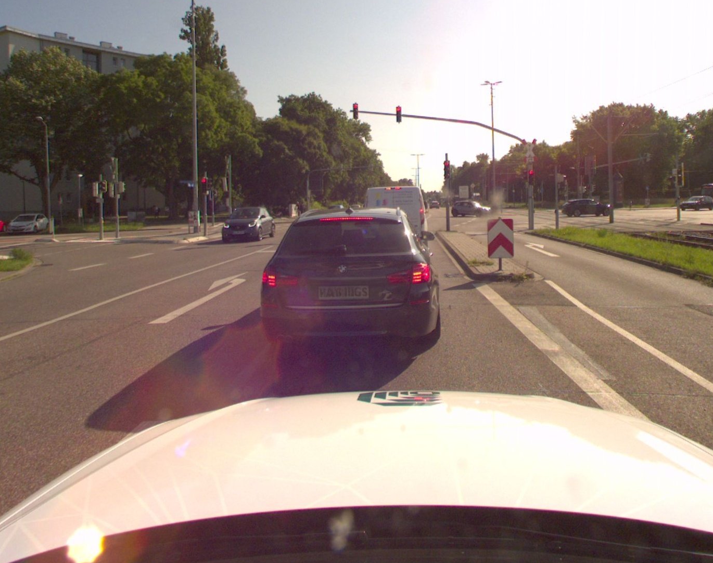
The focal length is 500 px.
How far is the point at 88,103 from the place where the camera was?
4802 centimetres

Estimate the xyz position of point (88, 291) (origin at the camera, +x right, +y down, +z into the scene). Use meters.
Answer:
(-5.10, 0.12, 10.21)

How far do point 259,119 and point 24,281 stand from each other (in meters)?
50.8

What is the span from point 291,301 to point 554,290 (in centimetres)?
517

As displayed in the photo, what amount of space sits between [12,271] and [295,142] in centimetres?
4629

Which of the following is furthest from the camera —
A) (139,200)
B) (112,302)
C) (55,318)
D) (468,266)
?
(139,200)

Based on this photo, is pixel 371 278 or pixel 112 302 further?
pixel 112 302

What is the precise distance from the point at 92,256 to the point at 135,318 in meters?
13.1

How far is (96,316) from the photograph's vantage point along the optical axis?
7.78 m

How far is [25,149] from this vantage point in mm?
48625

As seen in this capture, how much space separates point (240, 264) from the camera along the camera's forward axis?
44.5ft

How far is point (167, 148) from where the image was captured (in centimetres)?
5203

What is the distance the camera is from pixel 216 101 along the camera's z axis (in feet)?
167

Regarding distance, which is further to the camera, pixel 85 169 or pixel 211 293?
pixel 85 169

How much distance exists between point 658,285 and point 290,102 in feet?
207

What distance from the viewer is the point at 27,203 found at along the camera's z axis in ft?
210

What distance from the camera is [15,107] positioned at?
49374 millimetres

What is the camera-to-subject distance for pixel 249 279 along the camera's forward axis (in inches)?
423

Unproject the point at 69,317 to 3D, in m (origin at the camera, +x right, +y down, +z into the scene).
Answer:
(-4.18, 0.45, 7.91)

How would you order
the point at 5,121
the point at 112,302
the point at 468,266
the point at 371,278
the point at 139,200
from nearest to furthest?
the point at 371,278
the point at 112,302
the point at 468,266
the point at 5,121
the point at 139,200

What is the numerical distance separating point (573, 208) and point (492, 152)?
476 inches

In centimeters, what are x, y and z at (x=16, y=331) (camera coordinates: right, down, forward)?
(-439, 59, 708)

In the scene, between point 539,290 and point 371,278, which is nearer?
point 371,278
